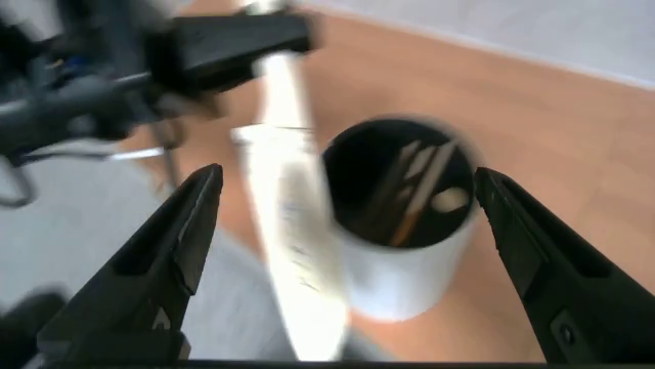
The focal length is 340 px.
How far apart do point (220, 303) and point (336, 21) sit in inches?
43.57

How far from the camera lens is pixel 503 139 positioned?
1.825 ft

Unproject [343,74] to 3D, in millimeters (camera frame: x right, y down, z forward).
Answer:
(38, -242, 743)

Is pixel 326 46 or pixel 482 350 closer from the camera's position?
pixel 482 350

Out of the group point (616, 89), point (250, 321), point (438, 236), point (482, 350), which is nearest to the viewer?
point (438, 236)

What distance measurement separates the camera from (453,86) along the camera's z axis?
25.92 inches

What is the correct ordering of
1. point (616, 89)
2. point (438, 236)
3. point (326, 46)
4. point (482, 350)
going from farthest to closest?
1. point (326, 46)
2. point (616, 89)
3. point (482, 350)
4. point (438, 236)

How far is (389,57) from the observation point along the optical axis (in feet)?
2.455

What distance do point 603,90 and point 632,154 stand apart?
137 mm

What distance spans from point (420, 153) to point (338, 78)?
0.473 meters

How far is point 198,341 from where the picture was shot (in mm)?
1254

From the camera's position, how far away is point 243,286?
1.342 m

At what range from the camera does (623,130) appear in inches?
20.81

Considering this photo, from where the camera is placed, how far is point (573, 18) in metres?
0.542

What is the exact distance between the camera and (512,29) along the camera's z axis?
0.611 meters

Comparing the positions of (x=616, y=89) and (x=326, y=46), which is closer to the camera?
(x=616, y=89)

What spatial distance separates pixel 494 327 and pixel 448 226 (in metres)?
0.216

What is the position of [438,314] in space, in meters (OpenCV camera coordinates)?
(0.140, 0.163, 0.416)

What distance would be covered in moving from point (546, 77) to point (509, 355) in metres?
0.500

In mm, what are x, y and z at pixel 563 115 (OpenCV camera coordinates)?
(403, -116, 565)

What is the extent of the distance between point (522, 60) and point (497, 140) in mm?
207

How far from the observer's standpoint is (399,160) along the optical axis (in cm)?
31.6

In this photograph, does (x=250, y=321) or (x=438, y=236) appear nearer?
(x=438, y=236)
